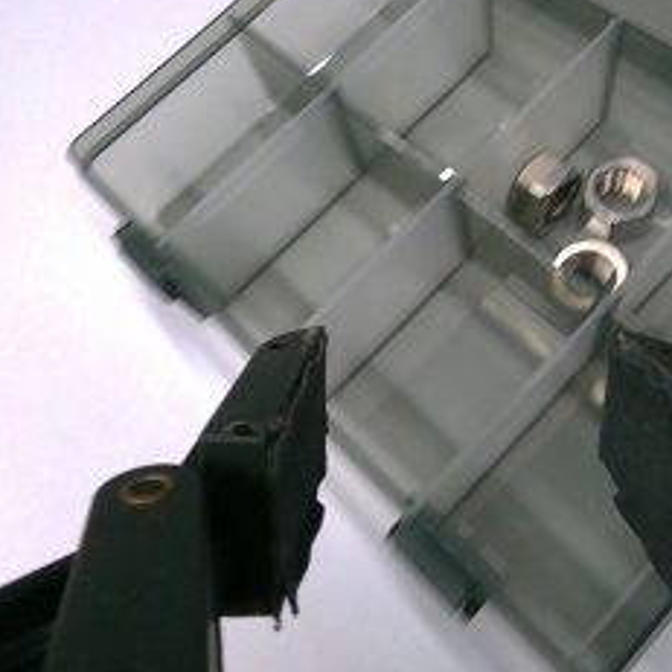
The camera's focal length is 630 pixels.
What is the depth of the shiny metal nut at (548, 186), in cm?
17.4
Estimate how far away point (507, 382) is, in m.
0.182
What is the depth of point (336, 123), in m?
0.187
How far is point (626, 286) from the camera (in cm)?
16.1
